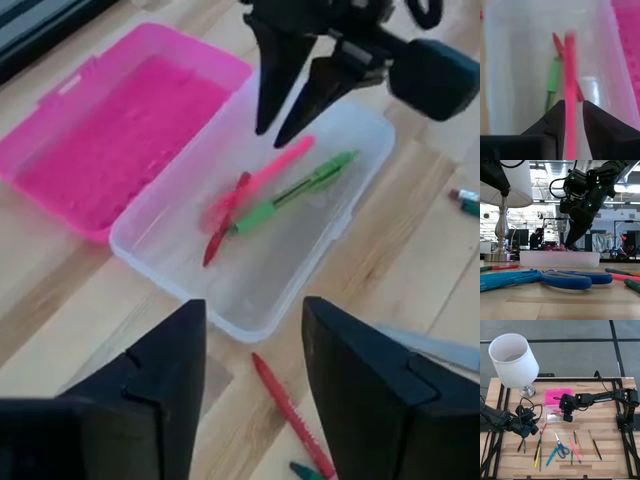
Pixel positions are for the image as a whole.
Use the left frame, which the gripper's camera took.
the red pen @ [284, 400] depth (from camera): 27.9 centimeters.
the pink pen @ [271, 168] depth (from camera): 36.4 centimeters.
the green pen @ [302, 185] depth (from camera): 35.5 centimeters.
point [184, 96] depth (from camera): 41.1 centimeters.
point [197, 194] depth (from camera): 35.4 centimeters.
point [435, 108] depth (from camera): 22.4 centimeters.
